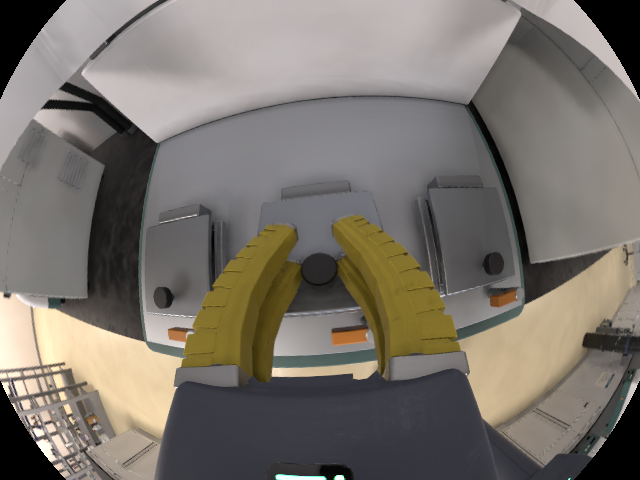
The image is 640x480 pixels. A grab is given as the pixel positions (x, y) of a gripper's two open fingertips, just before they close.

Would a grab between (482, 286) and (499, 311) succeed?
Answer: Yes

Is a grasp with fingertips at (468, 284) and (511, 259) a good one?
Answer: No

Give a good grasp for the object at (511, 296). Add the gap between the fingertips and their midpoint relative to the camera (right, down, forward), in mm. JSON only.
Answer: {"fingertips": [[495, 281], [497, 310]], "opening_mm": 37, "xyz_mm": [224, 71, 194]}

